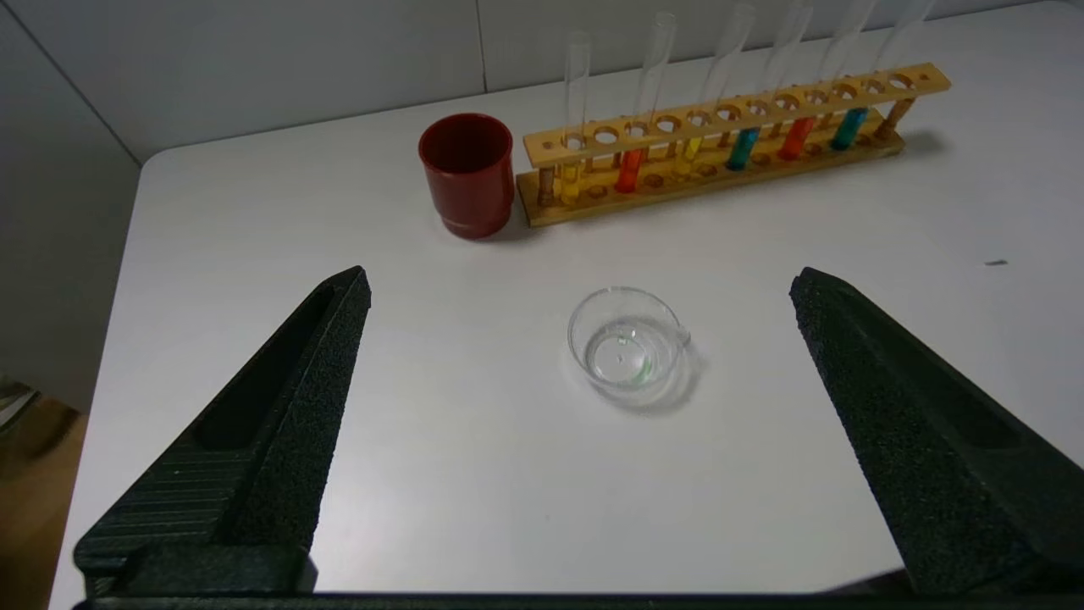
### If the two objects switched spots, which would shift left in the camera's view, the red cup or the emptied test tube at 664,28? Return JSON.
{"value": "the emptied test tube"}

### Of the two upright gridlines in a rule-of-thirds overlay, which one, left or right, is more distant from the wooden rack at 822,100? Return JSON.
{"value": "left"}

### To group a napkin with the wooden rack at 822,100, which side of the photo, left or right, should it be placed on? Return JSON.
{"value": "right"}

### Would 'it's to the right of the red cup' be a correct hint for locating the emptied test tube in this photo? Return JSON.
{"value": "yes"}

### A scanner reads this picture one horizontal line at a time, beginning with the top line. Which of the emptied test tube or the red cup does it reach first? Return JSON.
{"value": "the emptied test tube"}

